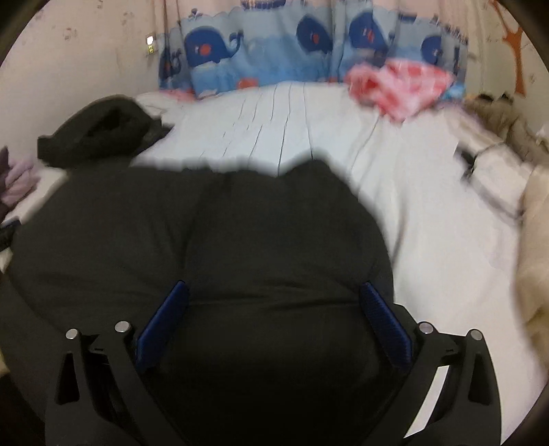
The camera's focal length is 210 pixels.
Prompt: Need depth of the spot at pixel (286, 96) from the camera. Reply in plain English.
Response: Looking through the camera, the spot at pixel (286, 96) is about 30.1 in away.

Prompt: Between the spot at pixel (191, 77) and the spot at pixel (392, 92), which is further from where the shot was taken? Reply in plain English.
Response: Comparing how far the spot at pixel (392, 92) and the spot at pixel (191, 77) are from the camera, the farther is the spot at pixel (191, 77).

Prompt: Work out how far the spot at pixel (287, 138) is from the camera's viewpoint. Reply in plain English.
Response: Relative to the camera, the spot at pixel (287, 138) sits at a depth of 20.1 in.

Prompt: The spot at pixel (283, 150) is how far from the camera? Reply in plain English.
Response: From the viewpoint of this photo, the spot at pixel (283, 150) is 18.3 in away.

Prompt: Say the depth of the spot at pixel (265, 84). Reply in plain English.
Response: The estimated depth of the spot at pixel (265, 84) from the camera is 39.7 in.

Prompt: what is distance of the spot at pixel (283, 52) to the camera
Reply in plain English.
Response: In this image, the depth of the spot at pixel (283, 52) is roughly 34.8 in.

